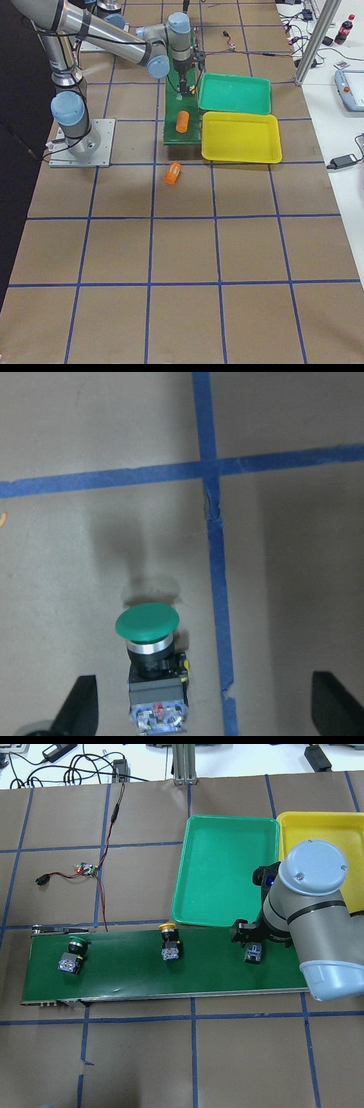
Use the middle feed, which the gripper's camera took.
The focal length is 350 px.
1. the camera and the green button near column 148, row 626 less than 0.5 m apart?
yes
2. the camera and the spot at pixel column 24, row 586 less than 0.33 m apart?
yes
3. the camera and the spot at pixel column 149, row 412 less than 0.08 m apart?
no
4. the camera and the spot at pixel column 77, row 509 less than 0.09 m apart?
no
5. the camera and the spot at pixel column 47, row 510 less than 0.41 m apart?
yes
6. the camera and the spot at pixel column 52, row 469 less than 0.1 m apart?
no
